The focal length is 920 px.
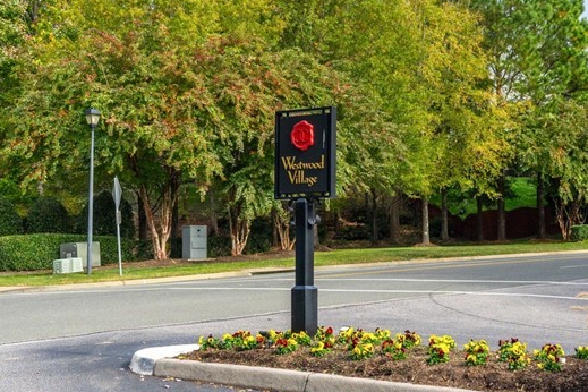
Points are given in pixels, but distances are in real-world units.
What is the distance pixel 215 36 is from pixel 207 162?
456 cm

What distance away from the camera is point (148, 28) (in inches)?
1202

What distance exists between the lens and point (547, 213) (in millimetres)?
47144

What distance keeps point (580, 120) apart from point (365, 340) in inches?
1261

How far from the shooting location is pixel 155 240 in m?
32.2

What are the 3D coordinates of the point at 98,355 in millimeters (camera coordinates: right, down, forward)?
(-2231, 1822, 11063)

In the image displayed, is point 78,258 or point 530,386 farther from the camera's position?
point 78,258

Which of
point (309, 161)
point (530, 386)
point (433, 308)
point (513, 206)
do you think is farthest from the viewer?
point (513, 206)

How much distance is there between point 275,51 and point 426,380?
1047 inches

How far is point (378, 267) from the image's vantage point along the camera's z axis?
85.3ft

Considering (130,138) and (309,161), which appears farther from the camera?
(130,138)

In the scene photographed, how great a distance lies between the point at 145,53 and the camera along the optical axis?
97.0 ft

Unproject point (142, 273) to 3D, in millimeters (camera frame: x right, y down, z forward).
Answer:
(-4150, 2123, 26269)

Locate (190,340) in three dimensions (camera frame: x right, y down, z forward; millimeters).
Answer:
(-1262, 1790, 11800)

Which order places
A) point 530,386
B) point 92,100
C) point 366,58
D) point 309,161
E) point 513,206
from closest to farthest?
point 530,386 → point 309,161 → point 92,100 → point 366,58 → point 513,206

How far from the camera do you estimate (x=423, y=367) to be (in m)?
8.22

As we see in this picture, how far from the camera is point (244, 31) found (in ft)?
103

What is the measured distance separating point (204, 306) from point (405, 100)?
19112mm

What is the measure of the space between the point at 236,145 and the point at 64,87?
18.4 feet

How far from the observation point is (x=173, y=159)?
28381 mm

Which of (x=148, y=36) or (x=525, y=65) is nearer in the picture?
(x=148, y=36)

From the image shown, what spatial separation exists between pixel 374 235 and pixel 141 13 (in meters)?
15.1

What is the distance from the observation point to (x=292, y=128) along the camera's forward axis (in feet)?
33.9
